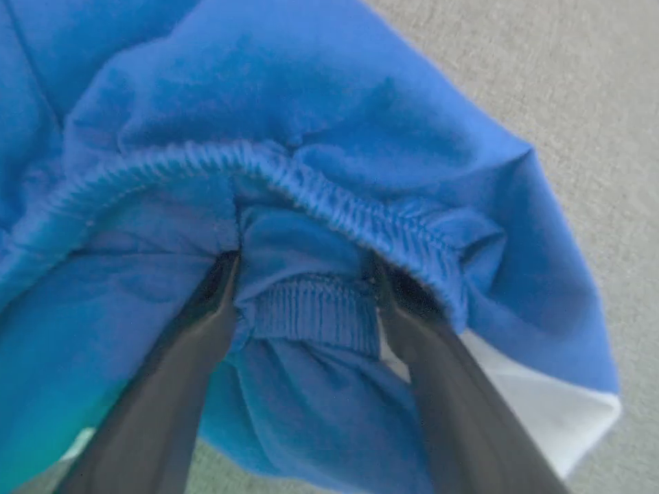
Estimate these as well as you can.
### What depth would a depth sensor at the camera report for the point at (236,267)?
about 3.8 inches

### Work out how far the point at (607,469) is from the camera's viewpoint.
about 4.9 inches

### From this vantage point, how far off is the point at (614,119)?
about 5.4 inches

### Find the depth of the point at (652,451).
about 5.1 inches

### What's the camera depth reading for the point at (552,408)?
about 3.6 inches

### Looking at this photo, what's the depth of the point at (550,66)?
about 5.1 inches

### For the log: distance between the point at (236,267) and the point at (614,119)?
about 6.1 inches

